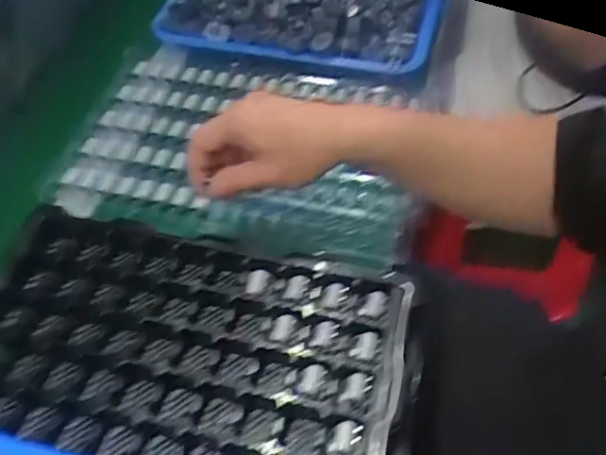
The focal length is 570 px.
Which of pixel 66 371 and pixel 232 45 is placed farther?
pixel 232 45

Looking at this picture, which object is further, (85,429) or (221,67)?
(221,67)

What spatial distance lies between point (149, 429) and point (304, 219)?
0.229 m

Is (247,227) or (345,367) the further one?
(247,227)

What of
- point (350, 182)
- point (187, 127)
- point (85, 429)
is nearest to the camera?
point (85, 429)

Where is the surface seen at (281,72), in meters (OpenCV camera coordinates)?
(-0.025, -0.181, 0.671)

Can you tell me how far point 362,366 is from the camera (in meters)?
0.435

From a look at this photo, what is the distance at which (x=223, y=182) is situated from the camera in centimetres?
47.9

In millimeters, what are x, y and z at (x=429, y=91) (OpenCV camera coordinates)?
(148, -159, 672)

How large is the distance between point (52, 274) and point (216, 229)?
150mm

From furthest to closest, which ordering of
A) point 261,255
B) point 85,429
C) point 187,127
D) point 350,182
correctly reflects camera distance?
point 187,127, point 350,182, point 261,255, point 85,429

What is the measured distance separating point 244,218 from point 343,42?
0.265m

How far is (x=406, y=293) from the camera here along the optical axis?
1.510ft

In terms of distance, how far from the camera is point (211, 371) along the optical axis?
17.38 inches

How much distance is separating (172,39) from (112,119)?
0.453 ft

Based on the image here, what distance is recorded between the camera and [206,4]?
67.1 cm

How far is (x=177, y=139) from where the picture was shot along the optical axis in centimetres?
60.3

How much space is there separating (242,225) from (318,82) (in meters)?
0.211

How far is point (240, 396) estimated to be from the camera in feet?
1.413

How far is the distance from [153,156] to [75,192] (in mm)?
84

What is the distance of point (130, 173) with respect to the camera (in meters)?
0.575

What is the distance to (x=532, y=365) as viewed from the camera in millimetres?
536

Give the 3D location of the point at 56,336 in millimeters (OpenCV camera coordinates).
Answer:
(-204, 90, 475)
